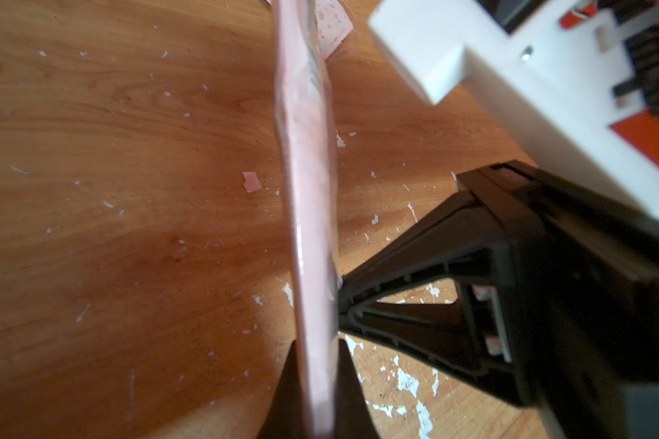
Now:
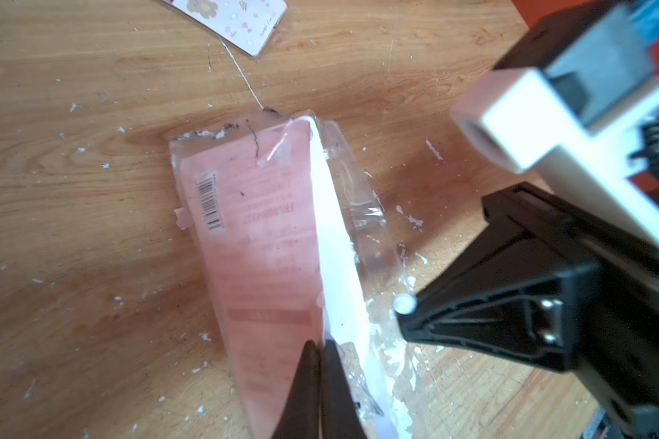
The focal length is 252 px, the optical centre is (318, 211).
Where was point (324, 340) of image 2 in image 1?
moved
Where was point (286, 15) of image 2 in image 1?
[352, 35]
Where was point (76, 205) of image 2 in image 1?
[155, 143]
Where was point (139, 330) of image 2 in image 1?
[198, 278]
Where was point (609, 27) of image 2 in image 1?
out of view
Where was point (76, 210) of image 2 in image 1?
[155, 147]
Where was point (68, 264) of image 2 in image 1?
[140, 197]
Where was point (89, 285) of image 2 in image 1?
[157, 222]
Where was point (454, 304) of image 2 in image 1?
moved
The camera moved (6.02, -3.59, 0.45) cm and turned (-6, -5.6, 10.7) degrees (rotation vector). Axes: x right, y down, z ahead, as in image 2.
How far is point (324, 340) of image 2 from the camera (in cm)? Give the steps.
Match in image 1: it moved, so can't triangulate
Estimated depth ≈ 9.0 cm
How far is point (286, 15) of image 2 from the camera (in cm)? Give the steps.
Match in image 1: (352, 35)
Lens distortion: small, but non-square pixels can throw off triangulation
Estimated depth ≈ 27.2 cm
